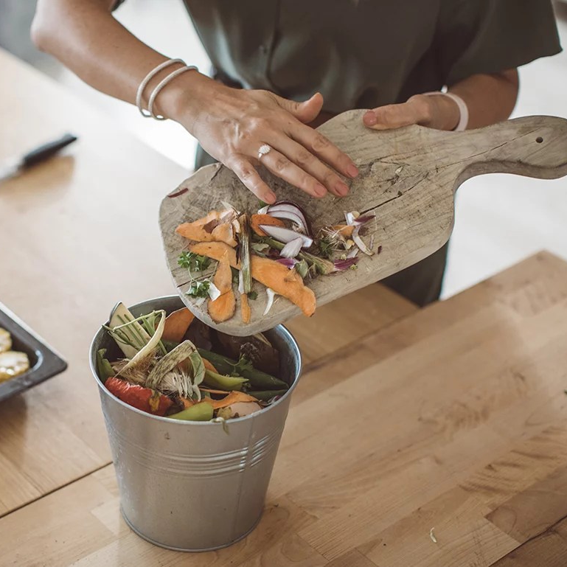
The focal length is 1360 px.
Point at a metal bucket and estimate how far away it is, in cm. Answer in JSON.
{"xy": [195, 460], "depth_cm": 117.1}
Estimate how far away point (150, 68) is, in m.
1.436
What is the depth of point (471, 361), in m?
1.476
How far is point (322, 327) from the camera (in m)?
1.547
